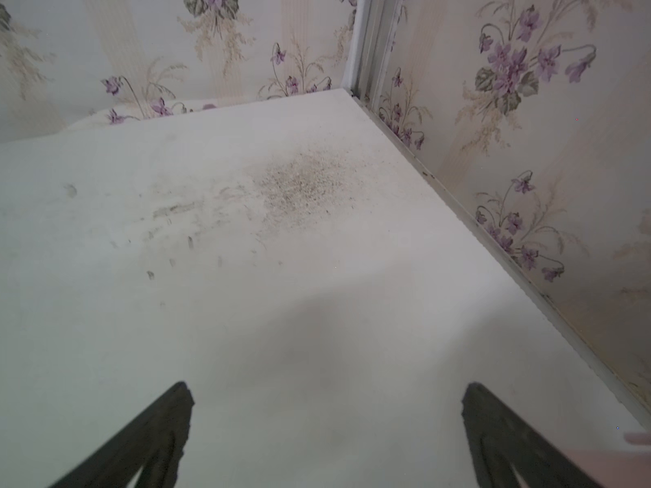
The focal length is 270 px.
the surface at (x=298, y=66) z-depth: 0.43 meters
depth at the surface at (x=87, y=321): 0.20 meters
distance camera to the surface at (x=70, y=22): 0.28 meters
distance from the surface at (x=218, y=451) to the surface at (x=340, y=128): 0.36 meters
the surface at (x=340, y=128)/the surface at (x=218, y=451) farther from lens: the surface at (x=340, y=128)
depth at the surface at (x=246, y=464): 0.17 meters
